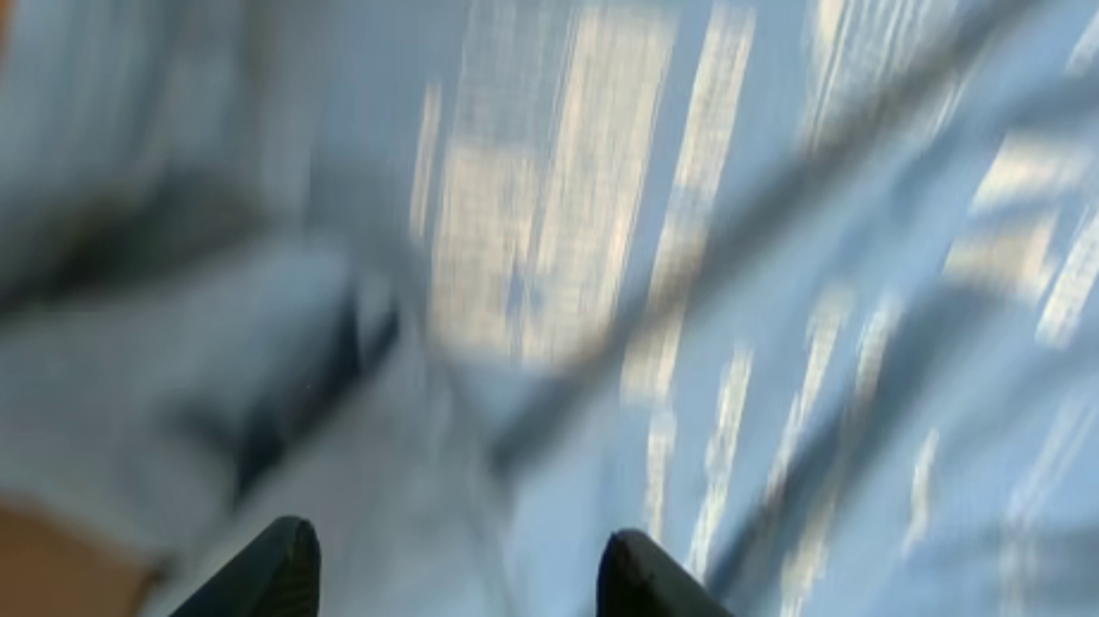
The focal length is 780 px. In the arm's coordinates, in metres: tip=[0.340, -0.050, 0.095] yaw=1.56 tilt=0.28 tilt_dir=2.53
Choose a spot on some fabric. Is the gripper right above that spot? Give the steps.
Fabric: pixel (566, 198)
Where the gripper would land: (396, 328)
Offset right in the picture ≈ 0.043 m
Offset up in the picture ≈ 0.032 m
Picture right, in the arm's axes = (cos(yaw), sin(yaw)) = (cos(1.56), sin(1.56)) = (0.011, 1.000)
Picture up, in the arm's axes = (-sin(yaw), cos(yaw)) = (-1.000, 0.011)
Move = offset right × picture right + offset up × picture up = 0.043 × (0.011, 1.000) + 0.032 × (-1.000, 0.011) = (-0.032, 0.043) m
Target = tip + move = (0.340, -0.050) + (-0.032, 0.043) = (0.308, -0.007) m
Length of the move = √((-0.032)² + 0.043²) = 0.054 m
Lined up (within 0.02 m)? 0.054 ≥ 0.02, so no
